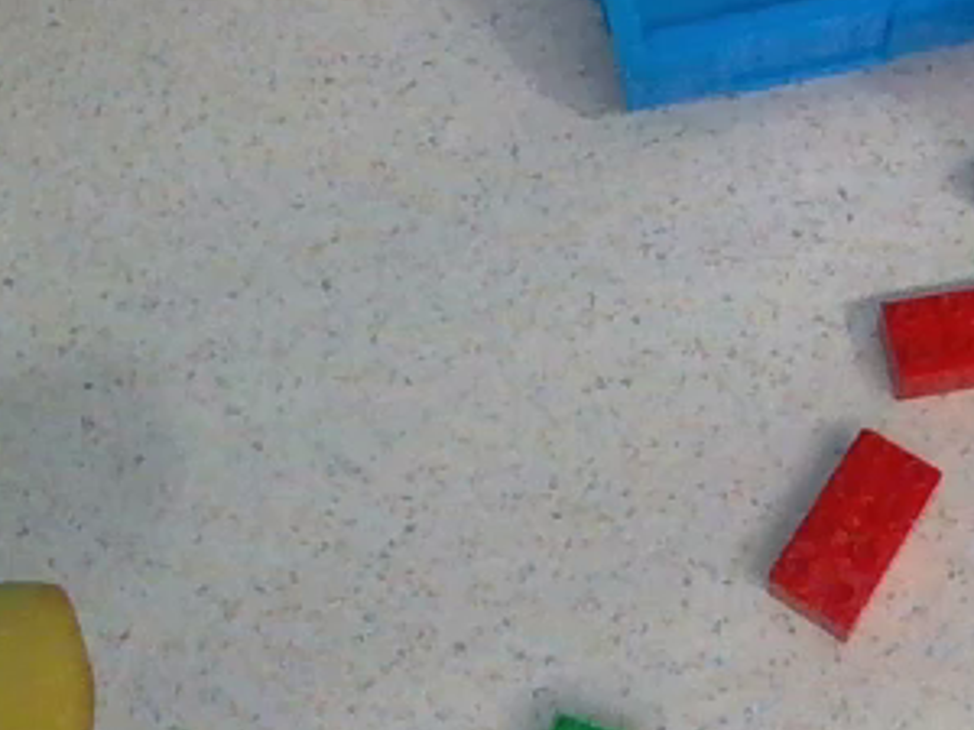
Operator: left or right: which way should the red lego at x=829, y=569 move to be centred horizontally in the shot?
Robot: left
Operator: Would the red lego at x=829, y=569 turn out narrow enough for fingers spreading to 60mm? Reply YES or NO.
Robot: YES
